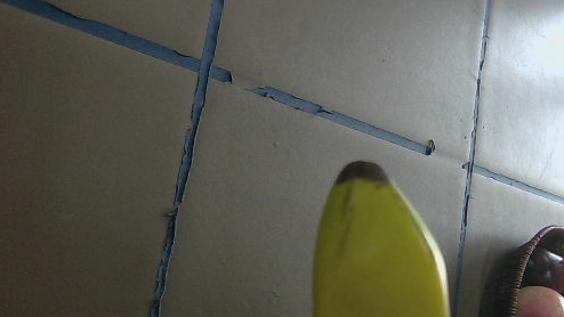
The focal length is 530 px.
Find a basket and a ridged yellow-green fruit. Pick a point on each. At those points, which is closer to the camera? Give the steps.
Basket: at (549, 236), depth: about 75.7 cm
Ridged yellow-green fruit: at (379, 278), depth: about 11.3 cm
Compare the depths: 11.3 < 75.7
Closer to the camera: ridged yellow-green fruit
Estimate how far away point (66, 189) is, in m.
0.329
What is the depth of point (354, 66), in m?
0.518
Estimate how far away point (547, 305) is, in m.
0.657
